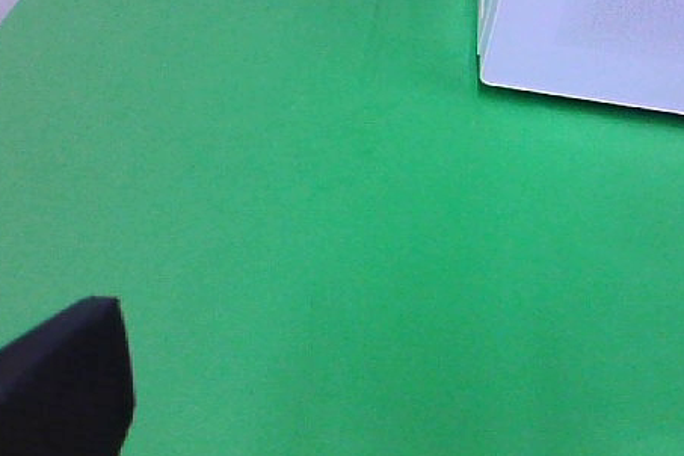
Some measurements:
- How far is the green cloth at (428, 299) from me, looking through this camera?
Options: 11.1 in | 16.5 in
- 16.5 in
